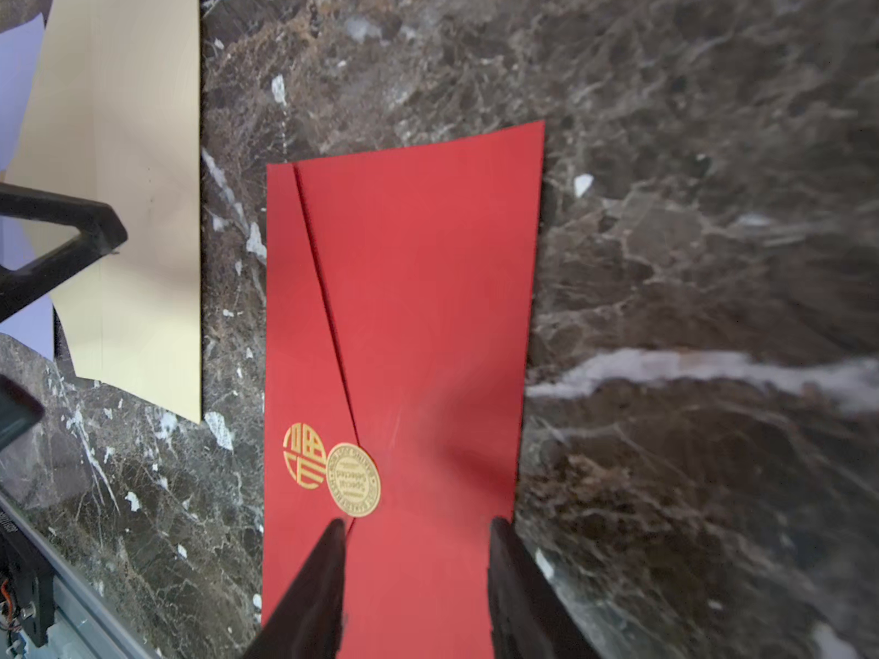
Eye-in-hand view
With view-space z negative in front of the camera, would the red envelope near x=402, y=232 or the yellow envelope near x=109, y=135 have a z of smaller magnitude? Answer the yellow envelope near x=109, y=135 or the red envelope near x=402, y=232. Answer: The red envelope
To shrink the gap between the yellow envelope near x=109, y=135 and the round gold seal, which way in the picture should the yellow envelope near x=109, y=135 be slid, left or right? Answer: Right
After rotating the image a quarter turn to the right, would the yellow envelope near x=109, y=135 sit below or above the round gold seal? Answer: Above
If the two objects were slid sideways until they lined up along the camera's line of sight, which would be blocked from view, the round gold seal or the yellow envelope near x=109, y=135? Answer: The yellow envelope
